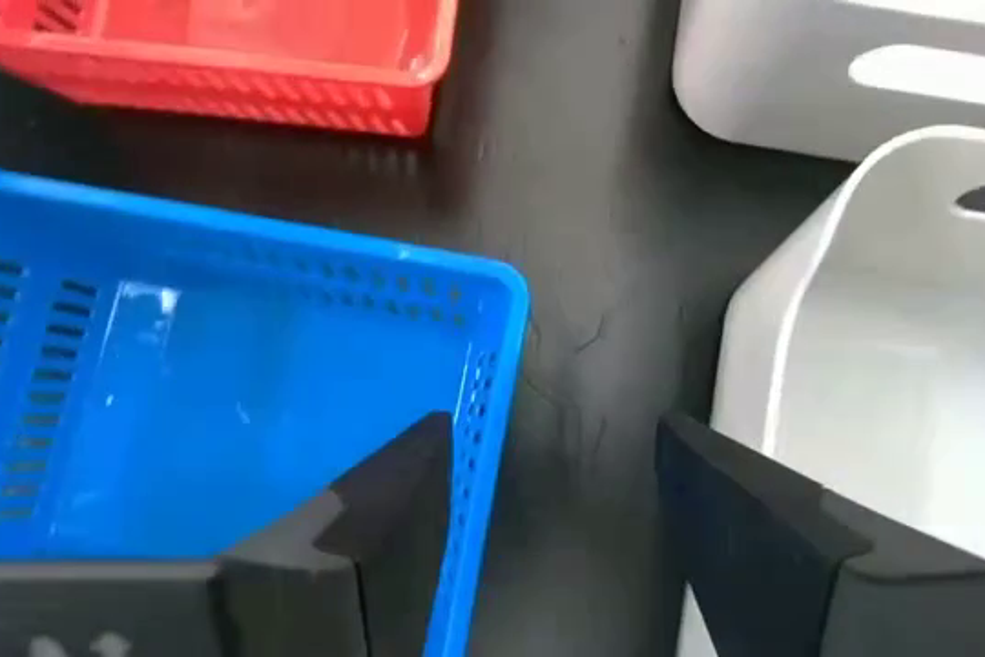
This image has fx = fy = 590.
A vertical line starts at the photo's centre and slides sideways. To reach a side edge without ever crossing the blue perforated plastic basket @ 208,395, which way should it slide, left or right?
Right.

If you stood beside the camera facing the same way as the lens, which side is the blue perforated plastic basket @ 208,395 on, left or right?
Left.

